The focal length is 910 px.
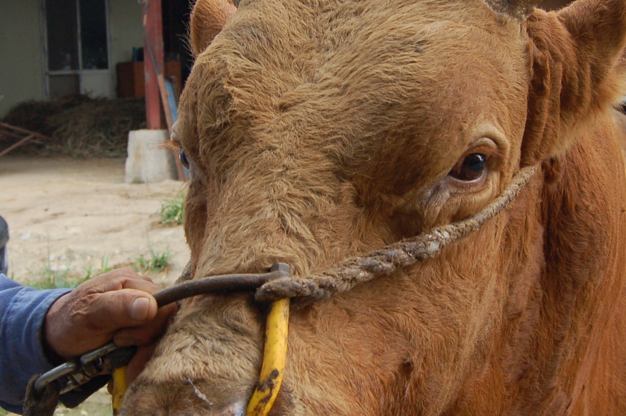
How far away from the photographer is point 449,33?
179 cm

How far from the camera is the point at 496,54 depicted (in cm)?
187

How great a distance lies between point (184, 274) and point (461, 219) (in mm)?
560

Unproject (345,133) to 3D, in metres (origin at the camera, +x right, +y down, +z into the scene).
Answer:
(0.06, -0.13, 1.62)

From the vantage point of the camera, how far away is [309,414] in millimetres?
1422

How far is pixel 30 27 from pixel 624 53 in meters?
18.8

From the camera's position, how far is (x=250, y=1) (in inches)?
77.1

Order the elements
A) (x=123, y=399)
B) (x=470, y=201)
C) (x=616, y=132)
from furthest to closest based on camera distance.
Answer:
(x=616, y=132) > (x=470, y=201) > (x=123, y=399)

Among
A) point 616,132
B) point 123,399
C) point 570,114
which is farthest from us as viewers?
point 616,132

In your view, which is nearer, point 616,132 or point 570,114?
point 570,114

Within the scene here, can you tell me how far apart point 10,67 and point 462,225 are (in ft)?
61.9

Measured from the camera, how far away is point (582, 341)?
89.6 inches

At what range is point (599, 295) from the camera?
2300 mm

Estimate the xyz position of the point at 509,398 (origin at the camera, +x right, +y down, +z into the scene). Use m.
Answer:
(0.45, 0.44, 2.13)

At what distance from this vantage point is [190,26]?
253 cm

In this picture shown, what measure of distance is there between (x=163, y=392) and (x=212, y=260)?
0.94 feet

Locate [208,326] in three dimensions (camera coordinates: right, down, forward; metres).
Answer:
(-0.16, 0.18, 1.44)

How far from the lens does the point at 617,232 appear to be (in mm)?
2412

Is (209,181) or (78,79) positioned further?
(78,79)

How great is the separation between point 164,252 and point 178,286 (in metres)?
6.37

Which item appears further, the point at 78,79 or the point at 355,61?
the point at 78,79

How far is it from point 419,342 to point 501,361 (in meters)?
0.46

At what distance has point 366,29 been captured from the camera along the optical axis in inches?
70.3
